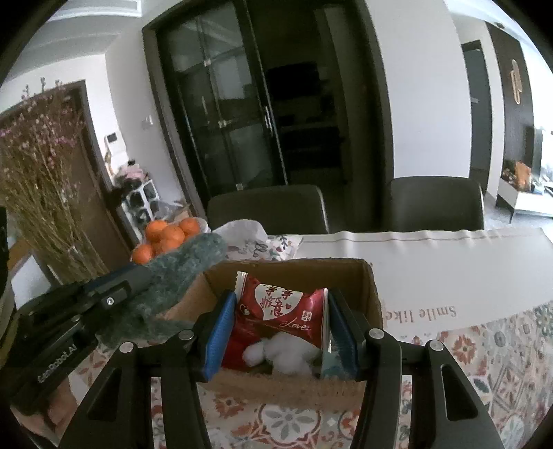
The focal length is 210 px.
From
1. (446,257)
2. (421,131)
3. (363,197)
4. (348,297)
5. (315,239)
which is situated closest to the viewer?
(348,297)

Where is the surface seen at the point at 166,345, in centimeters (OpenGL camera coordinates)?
(-4.4, -4.2, -6.6)

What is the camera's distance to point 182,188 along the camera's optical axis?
1.594 metres

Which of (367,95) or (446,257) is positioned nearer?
(446,257)

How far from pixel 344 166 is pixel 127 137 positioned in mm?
1865

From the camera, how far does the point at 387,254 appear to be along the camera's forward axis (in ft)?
1.438

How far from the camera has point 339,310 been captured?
0.093 meters

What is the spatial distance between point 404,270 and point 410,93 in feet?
3.614

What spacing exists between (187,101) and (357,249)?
1.576m

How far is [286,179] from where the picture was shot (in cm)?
150.1

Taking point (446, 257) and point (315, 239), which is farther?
point (315, 239)

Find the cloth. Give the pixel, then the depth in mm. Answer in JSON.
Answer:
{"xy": [180, 272], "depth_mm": 134}

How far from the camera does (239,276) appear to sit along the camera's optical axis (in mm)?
125

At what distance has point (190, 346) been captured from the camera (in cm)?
6.9

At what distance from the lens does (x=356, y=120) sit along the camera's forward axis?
1201mm

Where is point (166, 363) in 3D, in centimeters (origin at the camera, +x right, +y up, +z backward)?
(-4.0, -4.4, -5.8)

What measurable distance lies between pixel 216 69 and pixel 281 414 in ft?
5.592

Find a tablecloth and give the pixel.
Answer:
[518,345]

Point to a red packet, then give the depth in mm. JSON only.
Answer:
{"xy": [280, 307], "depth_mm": 103}

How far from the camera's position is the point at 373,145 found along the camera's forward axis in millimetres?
1265
